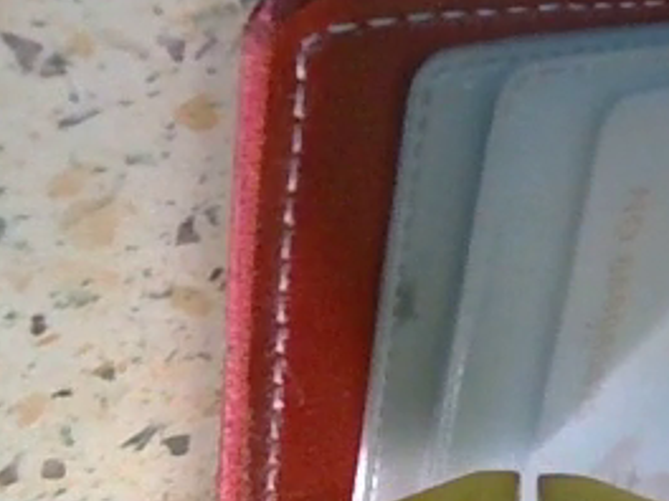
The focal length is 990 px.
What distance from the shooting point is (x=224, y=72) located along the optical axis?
0.071 metres

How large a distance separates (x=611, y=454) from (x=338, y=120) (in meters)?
0.058

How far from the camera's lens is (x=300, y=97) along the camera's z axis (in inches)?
2.79

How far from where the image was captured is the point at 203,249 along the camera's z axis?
3.11 inches

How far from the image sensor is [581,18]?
0.258 feet

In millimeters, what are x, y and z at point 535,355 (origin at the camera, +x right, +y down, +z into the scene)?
(20, 10, 95)

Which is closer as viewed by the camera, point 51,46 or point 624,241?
point 51,46

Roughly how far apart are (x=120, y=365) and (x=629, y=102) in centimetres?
4.7

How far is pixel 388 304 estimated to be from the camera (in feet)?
0.277

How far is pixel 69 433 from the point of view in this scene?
84mm

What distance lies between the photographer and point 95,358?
80mm

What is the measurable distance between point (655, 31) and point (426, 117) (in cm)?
2.3

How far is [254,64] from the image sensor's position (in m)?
0.070

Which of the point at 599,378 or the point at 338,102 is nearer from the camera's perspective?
the point at 338,102

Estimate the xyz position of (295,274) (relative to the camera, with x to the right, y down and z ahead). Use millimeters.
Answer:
(-3, 2, 79)

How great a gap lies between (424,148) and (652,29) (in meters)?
0.024

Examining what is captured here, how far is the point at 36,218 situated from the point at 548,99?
0.130 ft

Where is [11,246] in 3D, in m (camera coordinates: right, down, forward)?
(-0.022, 0.000, 0.072)

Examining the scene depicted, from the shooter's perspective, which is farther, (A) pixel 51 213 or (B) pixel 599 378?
(B) pixel 599 378

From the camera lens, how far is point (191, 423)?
8.9 centimetres
